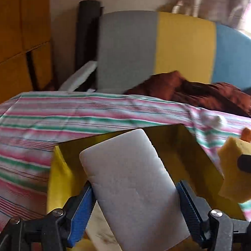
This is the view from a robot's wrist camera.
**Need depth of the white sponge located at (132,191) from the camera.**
Approximately 0.099m

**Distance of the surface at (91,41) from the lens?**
Approximately 0.961m

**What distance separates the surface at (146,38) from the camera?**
Approximately 0.855m

